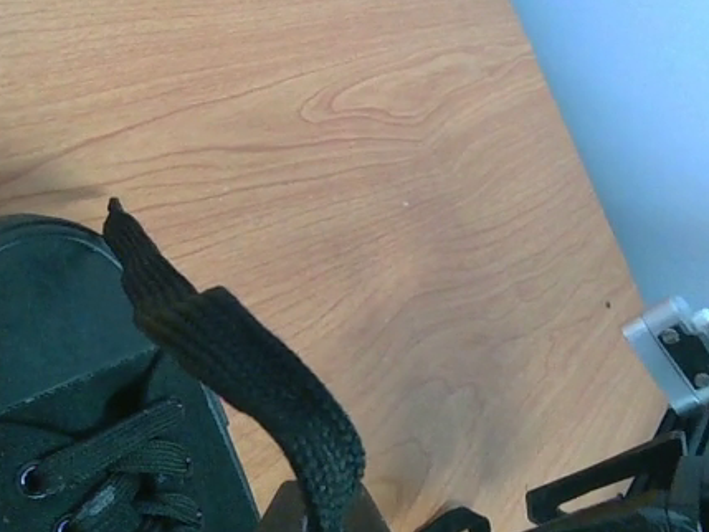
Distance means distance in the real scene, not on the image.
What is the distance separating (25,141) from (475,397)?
26.3 cm

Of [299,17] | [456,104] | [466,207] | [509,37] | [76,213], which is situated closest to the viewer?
[76,213]

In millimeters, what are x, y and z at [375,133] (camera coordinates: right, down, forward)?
(12, -76, 374)

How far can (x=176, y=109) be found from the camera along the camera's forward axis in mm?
276

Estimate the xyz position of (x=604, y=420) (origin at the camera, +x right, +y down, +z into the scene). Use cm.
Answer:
(17.9, 11.2, 47.1)

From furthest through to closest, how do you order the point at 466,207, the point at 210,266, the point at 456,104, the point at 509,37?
the point at 509,37 > the point at 456,104 > the point at 466,207 > the point at 210,266

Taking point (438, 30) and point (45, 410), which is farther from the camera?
point (438, 30)

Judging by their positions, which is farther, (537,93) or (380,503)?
(537,93)

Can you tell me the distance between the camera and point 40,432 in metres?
0.156

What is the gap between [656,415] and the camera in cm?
54.0

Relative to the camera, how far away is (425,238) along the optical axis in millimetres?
378

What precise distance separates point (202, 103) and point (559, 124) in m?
0.374

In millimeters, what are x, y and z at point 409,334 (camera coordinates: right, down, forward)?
(28, 36, 342)

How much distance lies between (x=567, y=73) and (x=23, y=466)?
61.2cm

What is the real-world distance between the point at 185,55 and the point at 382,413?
0.189m

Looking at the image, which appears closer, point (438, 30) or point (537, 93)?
point (438, 30)

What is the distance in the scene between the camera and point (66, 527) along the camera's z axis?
15.5cm

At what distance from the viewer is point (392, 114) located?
0.391 m

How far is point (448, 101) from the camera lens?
17.51 inches

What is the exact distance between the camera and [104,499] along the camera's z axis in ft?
0.524

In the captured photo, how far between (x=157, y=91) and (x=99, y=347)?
0.137 meters

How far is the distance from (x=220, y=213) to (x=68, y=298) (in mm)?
110

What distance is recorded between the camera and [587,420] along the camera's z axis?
1.485 feet
